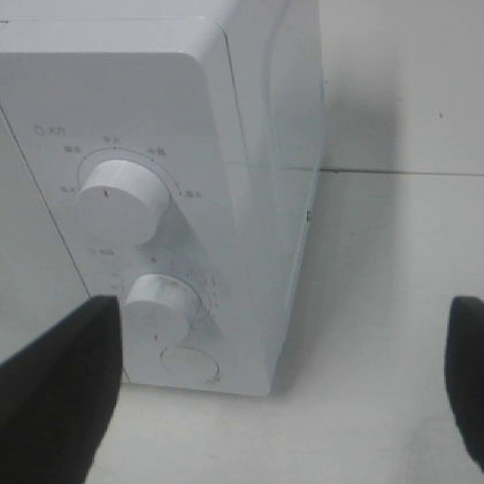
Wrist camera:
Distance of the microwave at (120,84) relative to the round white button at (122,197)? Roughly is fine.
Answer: 5 centimeters
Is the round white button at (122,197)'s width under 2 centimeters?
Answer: Nope
